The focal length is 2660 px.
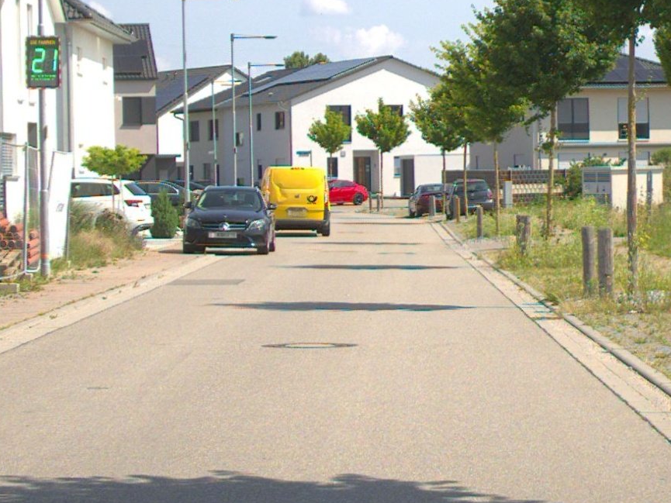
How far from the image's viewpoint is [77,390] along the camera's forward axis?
18356 mm

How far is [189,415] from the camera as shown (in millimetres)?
16314

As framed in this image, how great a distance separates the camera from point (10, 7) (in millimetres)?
57467

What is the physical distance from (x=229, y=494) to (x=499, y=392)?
6.24 meters

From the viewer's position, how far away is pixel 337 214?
7547 centimetres

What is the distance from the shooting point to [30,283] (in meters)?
34.7

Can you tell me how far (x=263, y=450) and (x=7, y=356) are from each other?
8.19 m

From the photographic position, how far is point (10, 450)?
559 inches

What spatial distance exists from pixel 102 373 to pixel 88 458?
6264 mm

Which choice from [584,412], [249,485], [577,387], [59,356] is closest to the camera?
[249,485]

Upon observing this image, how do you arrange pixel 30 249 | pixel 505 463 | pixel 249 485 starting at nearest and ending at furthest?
pixel 249 485 < pixel 505 463 < pixel 30 249

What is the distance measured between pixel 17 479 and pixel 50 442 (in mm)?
1861

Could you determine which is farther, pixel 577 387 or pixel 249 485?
pixel 577 387

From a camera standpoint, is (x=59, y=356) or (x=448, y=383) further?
(x=59, y=356)

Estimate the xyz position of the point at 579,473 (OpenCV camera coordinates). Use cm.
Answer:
(120, 109, 1309)

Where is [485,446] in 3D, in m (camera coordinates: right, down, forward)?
(0.81, 1.05, 14.37)

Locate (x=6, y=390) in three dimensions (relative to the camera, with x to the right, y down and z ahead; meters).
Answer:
(-2.25, 0.94, 18.38)

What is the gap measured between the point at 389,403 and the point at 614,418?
1.70 metres

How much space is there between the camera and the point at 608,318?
2710 centimetres

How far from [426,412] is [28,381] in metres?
3.83

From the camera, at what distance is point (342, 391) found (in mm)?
18348

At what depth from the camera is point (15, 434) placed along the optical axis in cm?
1509

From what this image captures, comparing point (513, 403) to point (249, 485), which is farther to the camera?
point (513, 403)
